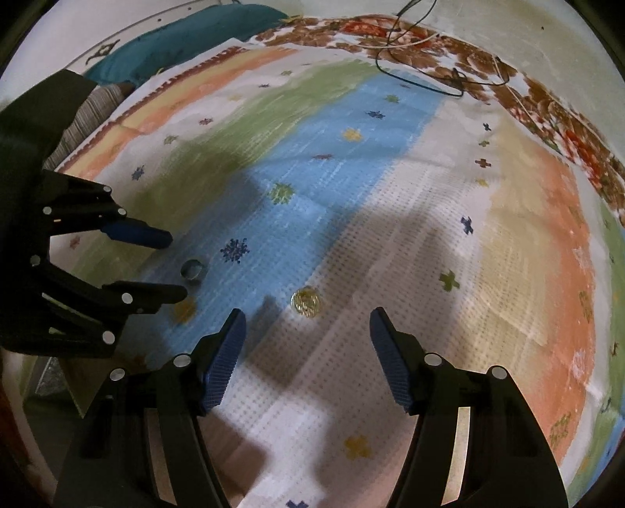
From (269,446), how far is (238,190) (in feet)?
0.632

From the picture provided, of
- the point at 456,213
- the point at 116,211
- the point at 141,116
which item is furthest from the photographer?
the point at 141,116

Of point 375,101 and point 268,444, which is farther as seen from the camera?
point 375,101

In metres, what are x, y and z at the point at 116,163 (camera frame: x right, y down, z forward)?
(-0.275, -0.130, 0.236)

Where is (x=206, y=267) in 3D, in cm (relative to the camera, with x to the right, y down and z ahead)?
(-7.6, 0.8, 16.2)

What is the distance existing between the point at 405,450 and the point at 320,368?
0.074 m

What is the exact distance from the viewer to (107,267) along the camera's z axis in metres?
0.160

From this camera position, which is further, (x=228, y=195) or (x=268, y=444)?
(x=228, y=195)

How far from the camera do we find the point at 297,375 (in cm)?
12.4

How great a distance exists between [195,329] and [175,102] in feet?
1.309

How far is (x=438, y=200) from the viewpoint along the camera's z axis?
17.3cm

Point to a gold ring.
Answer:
[306,302]

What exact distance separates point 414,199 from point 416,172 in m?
0.034

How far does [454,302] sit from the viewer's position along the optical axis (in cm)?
13.5

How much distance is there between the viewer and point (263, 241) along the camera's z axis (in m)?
0.169

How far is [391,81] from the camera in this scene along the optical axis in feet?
1.003

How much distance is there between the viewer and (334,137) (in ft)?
0.744

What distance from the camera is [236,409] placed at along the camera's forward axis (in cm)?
11.5

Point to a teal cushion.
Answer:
[187, 35]
